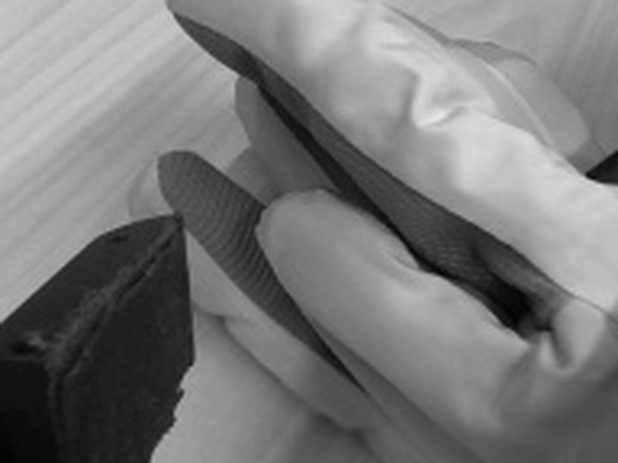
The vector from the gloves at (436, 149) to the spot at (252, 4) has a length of 3.7 cm.
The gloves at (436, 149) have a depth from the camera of 9.4 cm.
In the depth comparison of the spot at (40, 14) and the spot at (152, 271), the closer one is the spot at (152, 271).
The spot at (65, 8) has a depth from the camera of 21.2 cm.
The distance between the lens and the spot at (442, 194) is 10.3 cm.
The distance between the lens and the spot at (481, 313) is 11.6 cm.
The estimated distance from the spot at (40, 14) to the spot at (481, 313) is 16.1 cm.
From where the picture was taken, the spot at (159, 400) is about 9.1 cm away.
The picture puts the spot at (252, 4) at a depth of 10.7 cm.
